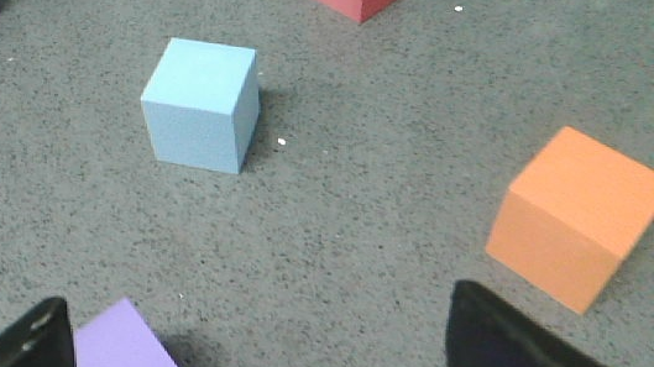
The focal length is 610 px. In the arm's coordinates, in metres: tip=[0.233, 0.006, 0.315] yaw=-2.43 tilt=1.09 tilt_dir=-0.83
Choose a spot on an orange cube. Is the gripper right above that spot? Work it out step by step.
Orange cube: at (577, 208)
Going straight down, the gripper lands: below the picture
Offset right in the picture ≈ 0.145 m
Offset up in the picture ≈ 0.133 m
Picture right, in the arm's axes = (cos(yaw), sin(yaw)) = (cos(-2.43), sin(-2.43)) = (-0.757, -0.653)
Picture up, in the arm's axes = (-sin(yaw), cos(yaw)) = (0.653, -0.757)
Move = offset right · picture right + offset up · picture up = 0.145 · (-0.757, -0.653) + 0.133 · (0.653, -0.757) = (-0.023, -0.195) m
Goal = tip + move = (0.233, 0.006) + (-0.023, -0.195) = (0.210, -0.189) m
Length of the move = √((-0.023)² + (-0.195)²) = 0.196 m
Lined up (within 0.02 m)? 0.196 ≥ 0.02, so no
